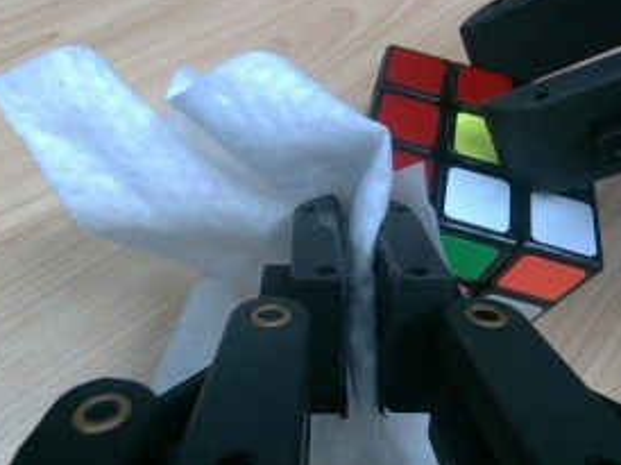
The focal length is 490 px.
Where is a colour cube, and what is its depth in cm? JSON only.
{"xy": [517, 234], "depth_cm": 10.5}
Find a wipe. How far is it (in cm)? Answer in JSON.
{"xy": [184, 182], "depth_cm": 8.8}
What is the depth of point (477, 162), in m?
0.114
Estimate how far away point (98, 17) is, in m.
0.212
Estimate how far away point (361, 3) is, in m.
0.239
